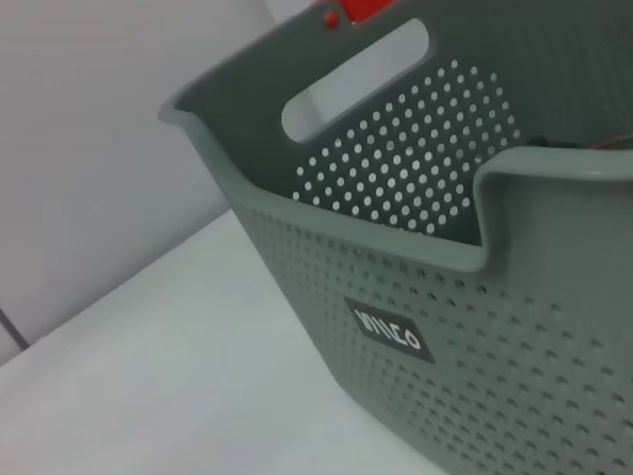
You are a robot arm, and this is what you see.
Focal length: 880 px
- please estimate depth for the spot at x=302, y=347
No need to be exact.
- 0.59 m
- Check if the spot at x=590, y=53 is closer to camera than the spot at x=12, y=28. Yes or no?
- yes
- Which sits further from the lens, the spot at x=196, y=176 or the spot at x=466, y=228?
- the spot at x=196, y=176
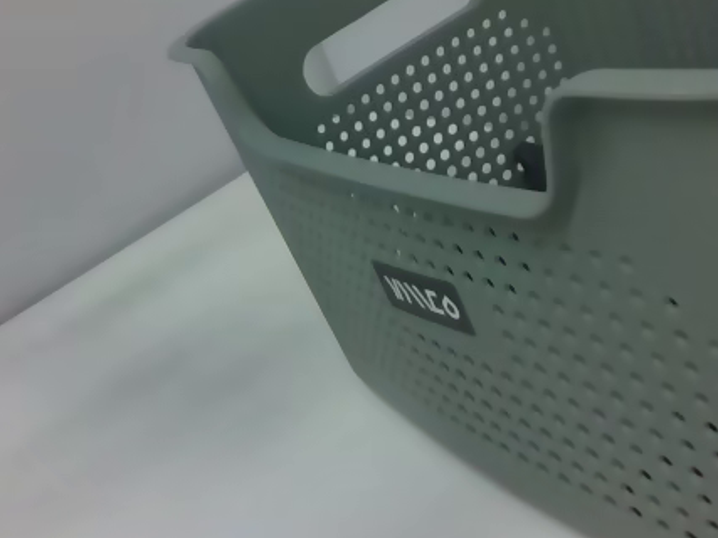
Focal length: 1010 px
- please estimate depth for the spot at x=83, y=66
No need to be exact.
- 0.83 m
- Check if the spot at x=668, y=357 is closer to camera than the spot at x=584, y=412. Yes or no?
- yes
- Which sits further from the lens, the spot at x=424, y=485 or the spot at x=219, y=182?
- the spot at x=219, y=182
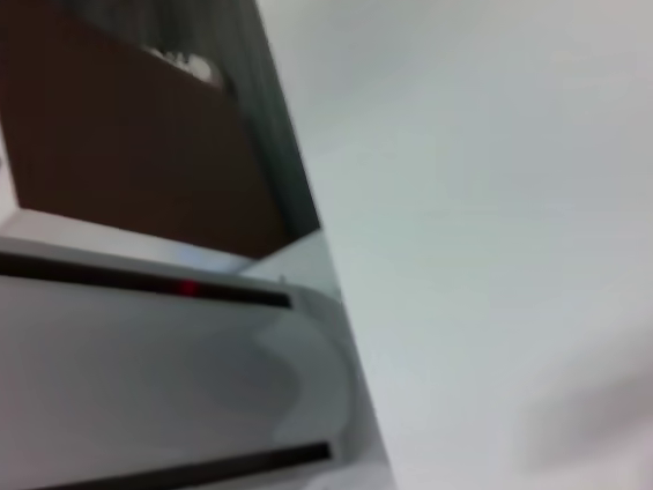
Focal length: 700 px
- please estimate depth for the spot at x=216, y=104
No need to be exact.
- 1.23 m
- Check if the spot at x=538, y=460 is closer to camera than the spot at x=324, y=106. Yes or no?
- yes
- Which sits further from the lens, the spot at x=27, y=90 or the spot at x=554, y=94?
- the spot at x=27, y=90
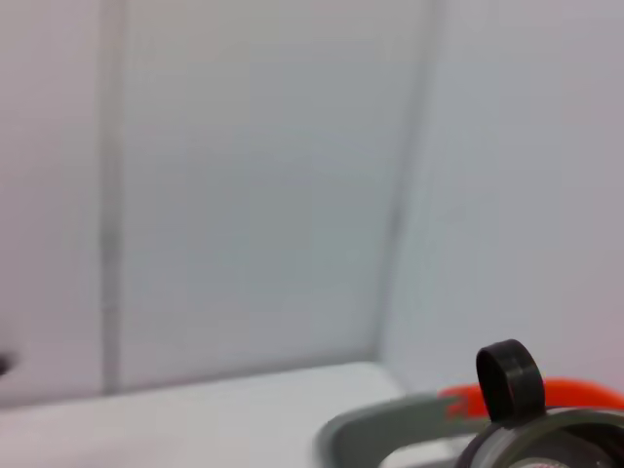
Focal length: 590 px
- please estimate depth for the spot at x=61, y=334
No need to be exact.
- 0.74 m
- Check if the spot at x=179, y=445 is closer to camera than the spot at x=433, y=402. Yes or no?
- no
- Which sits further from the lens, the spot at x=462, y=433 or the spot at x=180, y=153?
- the spot at x=180, y=153
